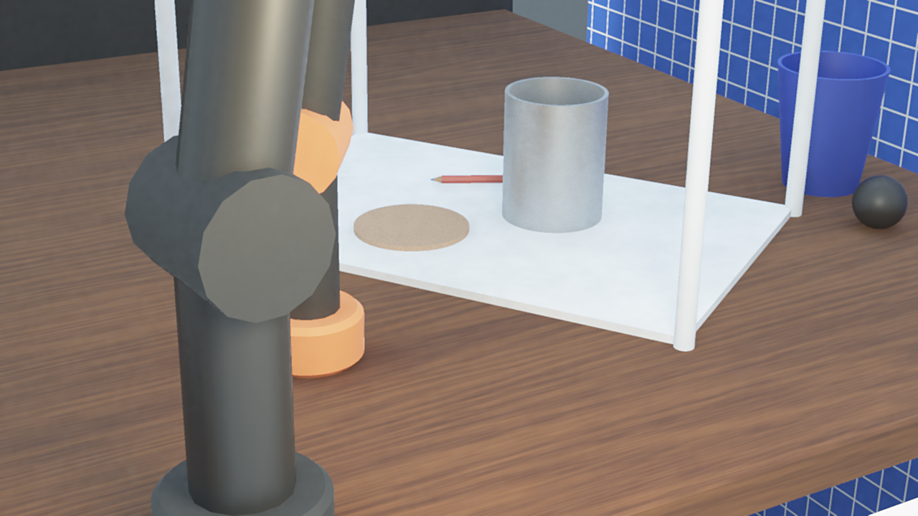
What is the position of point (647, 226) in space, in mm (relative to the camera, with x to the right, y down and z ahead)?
(148, -25, 1147)

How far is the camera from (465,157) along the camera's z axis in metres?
1.294

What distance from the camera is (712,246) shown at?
111.0 centimetres

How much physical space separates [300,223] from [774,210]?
619mm

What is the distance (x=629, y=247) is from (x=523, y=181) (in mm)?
96

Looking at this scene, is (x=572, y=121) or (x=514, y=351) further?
(x=572, y=121)

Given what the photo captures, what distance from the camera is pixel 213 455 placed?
0.698 m

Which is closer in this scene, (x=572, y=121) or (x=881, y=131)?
(x=572, y=121)

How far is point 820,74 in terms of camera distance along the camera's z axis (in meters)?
1.263

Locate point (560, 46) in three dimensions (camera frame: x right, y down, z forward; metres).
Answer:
(0.117, -0.244, 1.679)

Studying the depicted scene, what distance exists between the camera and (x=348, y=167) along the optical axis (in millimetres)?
1265

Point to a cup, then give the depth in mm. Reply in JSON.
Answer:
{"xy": [833, 118], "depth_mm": 1194}

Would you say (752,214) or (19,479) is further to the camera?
(752,214)

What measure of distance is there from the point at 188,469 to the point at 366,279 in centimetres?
35.9

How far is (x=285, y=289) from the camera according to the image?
0.663 meters

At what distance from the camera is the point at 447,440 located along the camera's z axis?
2.781 feet

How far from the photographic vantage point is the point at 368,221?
3.729 feet

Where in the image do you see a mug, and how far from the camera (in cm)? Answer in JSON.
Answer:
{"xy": [554, 154], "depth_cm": 110.5}

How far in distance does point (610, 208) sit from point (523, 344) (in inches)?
9.89
